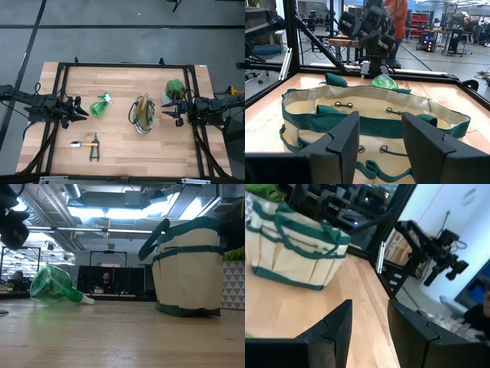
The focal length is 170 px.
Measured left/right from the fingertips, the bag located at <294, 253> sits 13.2 centimeters left.
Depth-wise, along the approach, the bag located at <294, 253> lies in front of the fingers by 23.4 centimeters.
